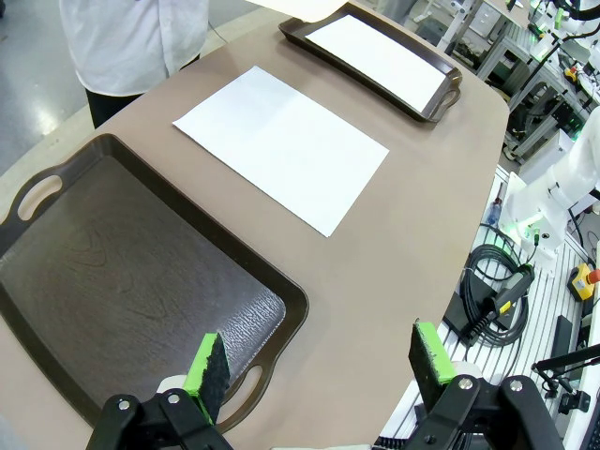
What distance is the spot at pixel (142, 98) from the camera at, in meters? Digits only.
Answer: 0.502
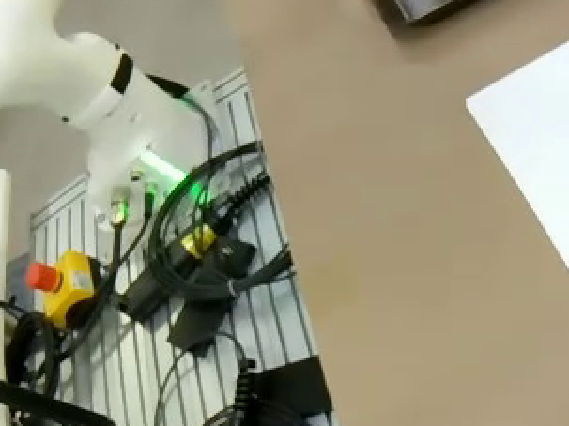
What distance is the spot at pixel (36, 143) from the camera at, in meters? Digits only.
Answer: 2.987
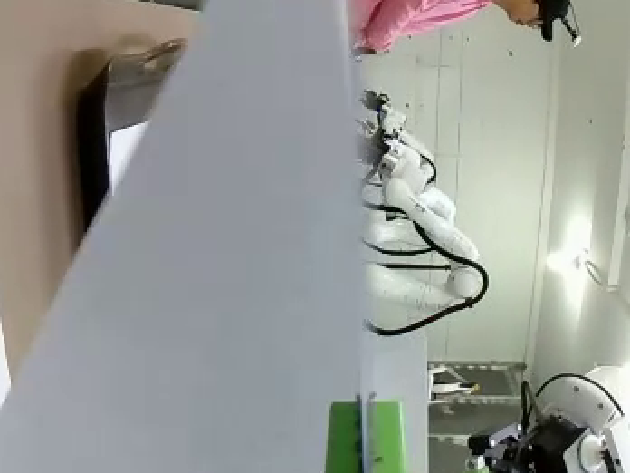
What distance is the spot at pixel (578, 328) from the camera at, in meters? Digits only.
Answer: 4.340
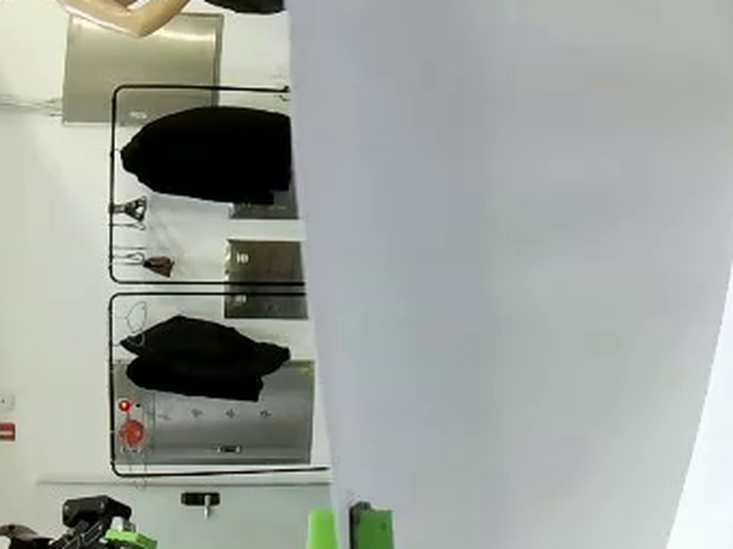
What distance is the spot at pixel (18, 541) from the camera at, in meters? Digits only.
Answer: 0.548
